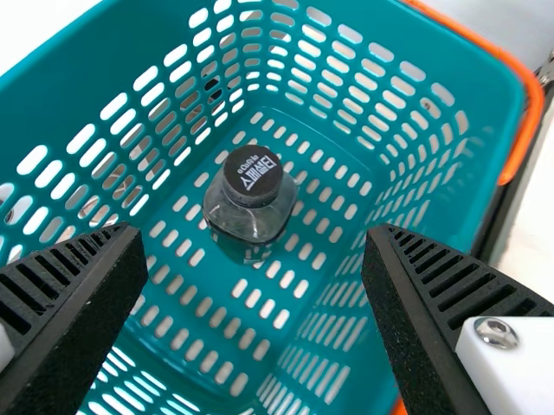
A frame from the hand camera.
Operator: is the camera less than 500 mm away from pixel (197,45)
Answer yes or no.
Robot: yes
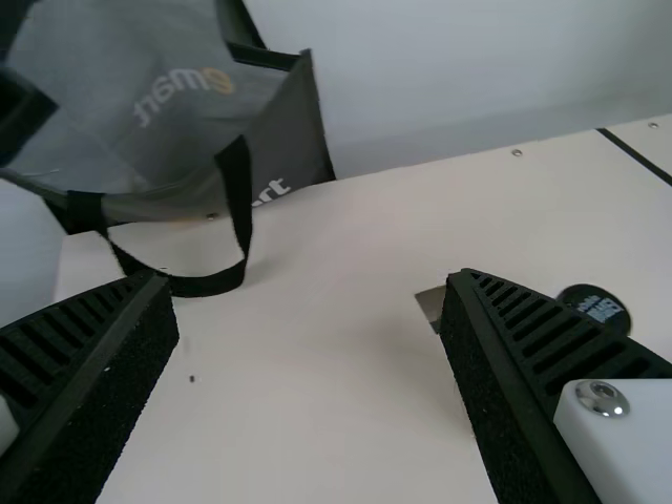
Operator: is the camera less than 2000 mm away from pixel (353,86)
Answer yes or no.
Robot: yes
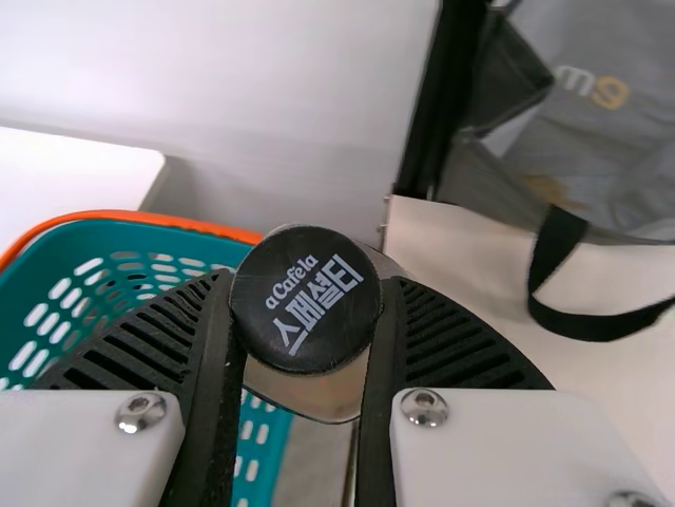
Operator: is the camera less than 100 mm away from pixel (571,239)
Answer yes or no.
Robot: no
